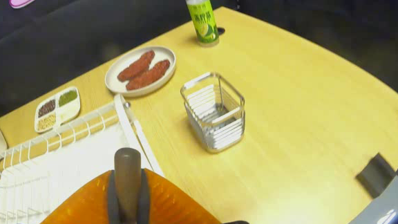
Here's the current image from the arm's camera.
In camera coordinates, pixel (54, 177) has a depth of 36.9 centimeters.
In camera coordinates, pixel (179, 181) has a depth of 34.6 centimeters.
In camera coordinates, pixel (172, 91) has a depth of 48.5 centimeters.
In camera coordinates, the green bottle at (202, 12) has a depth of 48.1 centimeters.
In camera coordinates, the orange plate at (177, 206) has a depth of 10.2 centimeters.
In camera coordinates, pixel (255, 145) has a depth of 35.9 centimeters.
